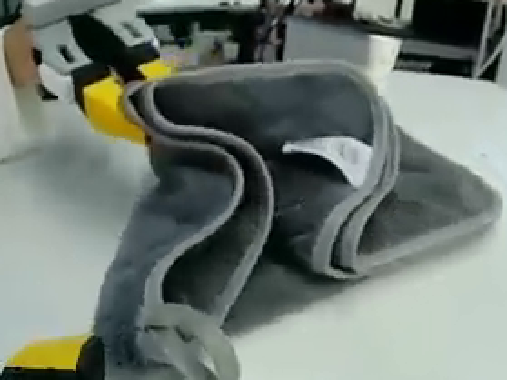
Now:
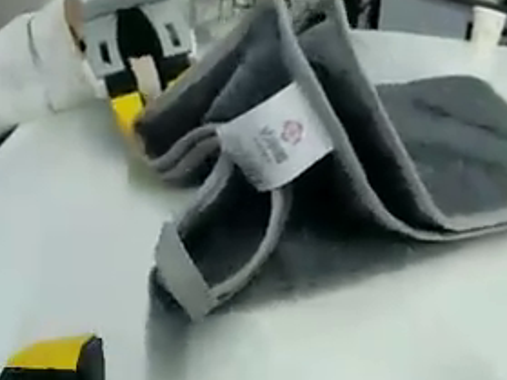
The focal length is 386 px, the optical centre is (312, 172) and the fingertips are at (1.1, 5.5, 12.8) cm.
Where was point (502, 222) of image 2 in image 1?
[402, 257]
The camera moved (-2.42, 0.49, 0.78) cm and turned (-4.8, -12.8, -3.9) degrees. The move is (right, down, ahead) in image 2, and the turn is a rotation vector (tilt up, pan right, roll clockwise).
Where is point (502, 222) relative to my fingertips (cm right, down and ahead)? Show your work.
Match in image 1: (402, 257)
Lens distortion: too large to triangulate
Depth by eye ≈ 18.4 cm
Right of the camera ≈ 10.0 cm
Down from the camera ≈ 2.7 cm
From the fingertips = (right, down, depth) − fingertips = (10.0, 2.7, 18.4) − (1.1, 5.5, 12.8) = (8.9, -2.8, 5.6) cm
Between the fingers? no
